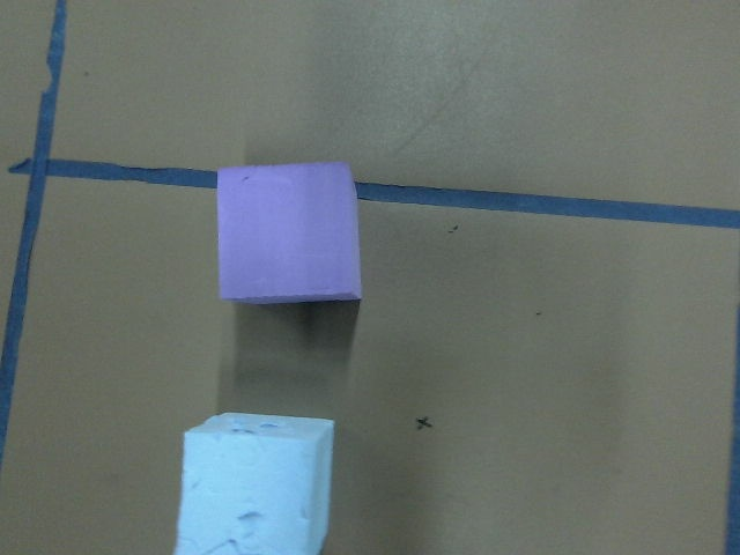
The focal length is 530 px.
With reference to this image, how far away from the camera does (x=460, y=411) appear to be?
0.943 ft

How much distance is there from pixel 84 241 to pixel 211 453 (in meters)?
0.15

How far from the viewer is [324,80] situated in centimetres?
30.5

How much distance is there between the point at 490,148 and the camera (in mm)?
299

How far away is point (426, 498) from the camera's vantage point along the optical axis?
284 mm

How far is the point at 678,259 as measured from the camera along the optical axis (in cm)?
29.0

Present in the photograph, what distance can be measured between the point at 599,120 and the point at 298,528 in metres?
0.26

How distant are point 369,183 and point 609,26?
16.3cm

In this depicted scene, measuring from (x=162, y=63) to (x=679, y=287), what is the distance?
0.32m

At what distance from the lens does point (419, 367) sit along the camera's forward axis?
0.29 metres

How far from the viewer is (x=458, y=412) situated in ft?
0.94

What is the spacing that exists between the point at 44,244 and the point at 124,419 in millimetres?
109

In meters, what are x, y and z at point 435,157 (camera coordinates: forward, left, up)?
(0.299, -0.036, 0.066)

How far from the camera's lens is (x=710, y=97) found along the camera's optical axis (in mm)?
297

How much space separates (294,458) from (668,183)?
0.24 m

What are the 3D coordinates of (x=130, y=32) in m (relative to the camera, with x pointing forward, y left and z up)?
(0.312, 0.141, 0.142)

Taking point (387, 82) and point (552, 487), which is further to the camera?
point (387, 82)

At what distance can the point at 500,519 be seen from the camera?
0.925 ft

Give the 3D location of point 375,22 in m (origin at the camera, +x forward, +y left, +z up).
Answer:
(0.307, -0.002, 0.146)
